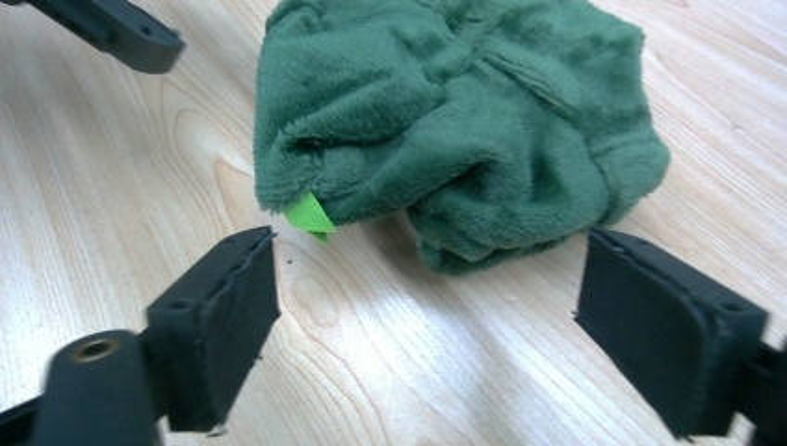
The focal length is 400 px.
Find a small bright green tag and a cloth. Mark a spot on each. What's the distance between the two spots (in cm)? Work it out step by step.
Small bright green tag: at (309, 218), depth: about 12.6 cm
Cloth: at (455, 131), depth: about 12.8 cm
Difference in the image plane: about 5.4 cm
Depth difference = 12.8 - 12.6 = 0.2 cm
Total distance = sqrt(difference in the image plane^2 + depth difference^2) = sqrt(5.4^2 + 0.2^2) = 5.4 cm
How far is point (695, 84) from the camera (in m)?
0.21
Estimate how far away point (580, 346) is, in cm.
15.0
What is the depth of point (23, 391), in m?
0.14
